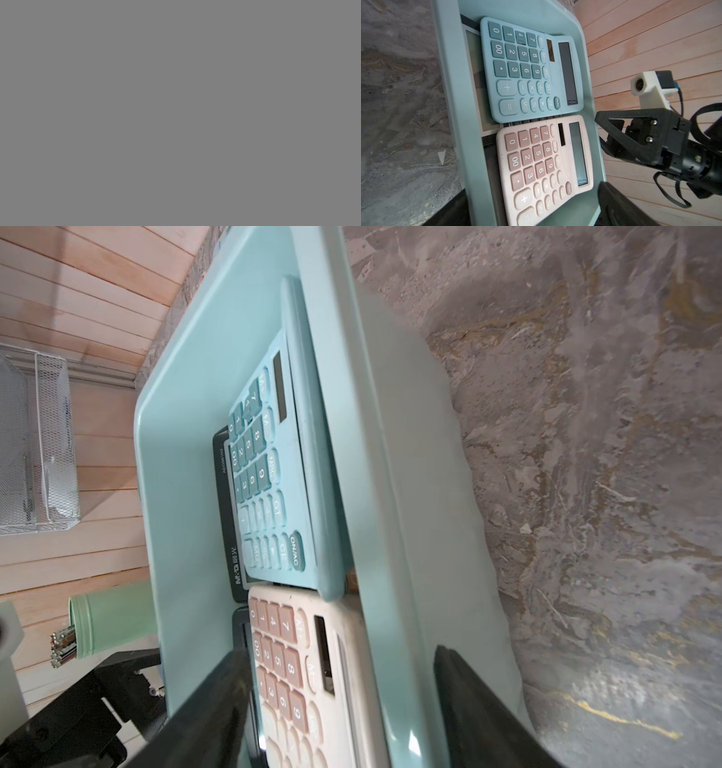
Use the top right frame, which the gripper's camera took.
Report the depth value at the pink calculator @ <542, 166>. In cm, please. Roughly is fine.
15 centimeters

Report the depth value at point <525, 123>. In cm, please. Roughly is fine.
14 centimeters

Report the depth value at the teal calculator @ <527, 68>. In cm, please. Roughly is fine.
15 centimeters

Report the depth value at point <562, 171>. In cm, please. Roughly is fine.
16 centimeters

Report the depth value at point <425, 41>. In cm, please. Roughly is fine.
18 centimeters

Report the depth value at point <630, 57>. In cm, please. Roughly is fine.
49 centimeters

